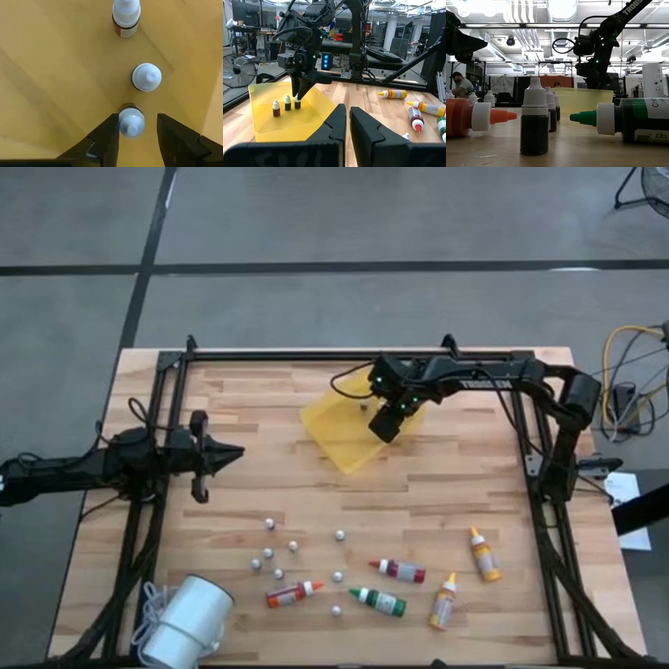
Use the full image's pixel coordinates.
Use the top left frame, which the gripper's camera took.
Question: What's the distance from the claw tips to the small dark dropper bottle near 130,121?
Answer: ~1.1 centimeters

